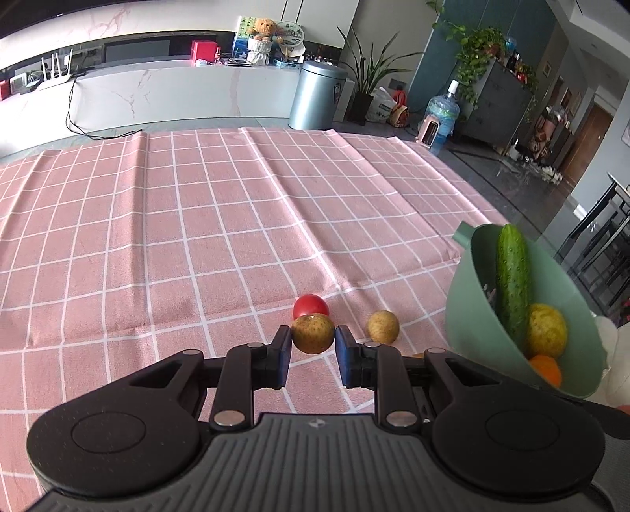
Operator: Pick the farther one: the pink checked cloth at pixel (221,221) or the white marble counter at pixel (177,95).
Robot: white marble counter
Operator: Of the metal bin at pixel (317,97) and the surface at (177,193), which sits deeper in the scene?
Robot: metal bin at pixel (317,97)
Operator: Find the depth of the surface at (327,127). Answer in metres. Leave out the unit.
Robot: 1.55
